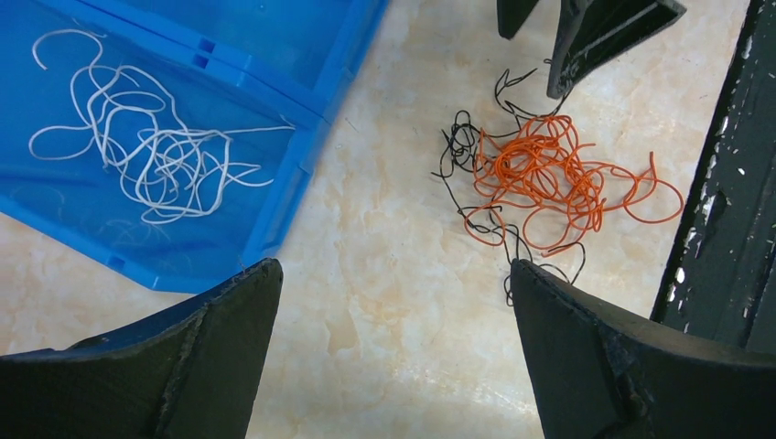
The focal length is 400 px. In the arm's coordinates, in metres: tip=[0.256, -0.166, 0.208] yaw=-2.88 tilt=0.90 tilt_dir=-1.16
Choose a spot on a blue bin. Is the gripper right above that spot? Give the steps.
Blue bin: pixel (60, 196)
Where the gripper would land: (437, 246)
Offset right in the image ≈ -0.288 m
Offset up in the image ≈ 0.041 m
Image right, in the arm's axes = (cos(yaw), sin(yaw)) = (cos(-2.88), sin(-2.88)) = (-0.966, -0.259)
Image up, in the arm's axes = (-sin(yaw), cos(yaw)) = (0.259, -0.966)
Move = offset right × image right + offset up × image up = -0.288 × (-0.966, -0.259) + 0.041 × (0.259, -0.966) = (0.289, 0.035) m
Goal = tip + move = (0.256, -0.166) + (0.289, 0.035) = (0.545, -0.131) m
Length of the move = √(0.289² + 0.035²) = 0.291 m
Lined up (within 0.02 m)? 0.291 ≥ 0.02, so no
